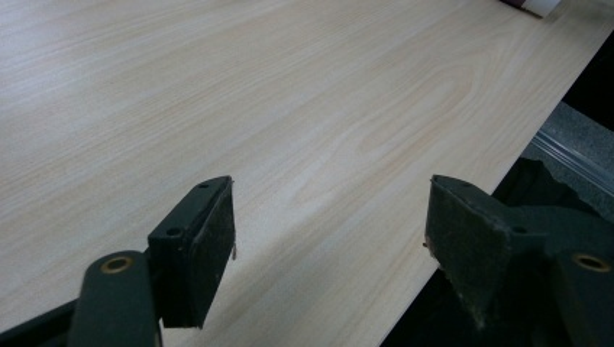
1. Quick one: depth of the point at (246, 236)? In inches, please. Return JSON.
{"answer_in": 5.4}
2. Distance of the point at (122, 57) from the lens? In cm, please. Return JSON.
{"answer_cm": 18.1}
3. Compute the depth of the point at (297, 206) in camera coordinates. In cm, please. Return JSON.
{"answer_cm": 14.8}
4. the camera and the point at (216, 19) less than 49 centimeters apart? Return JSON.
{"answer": true}
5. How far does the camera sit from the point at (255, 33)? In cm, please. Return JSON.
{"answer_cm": 21.4}
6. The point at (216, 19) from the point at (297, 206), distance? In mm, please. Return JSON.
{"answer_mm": 151}
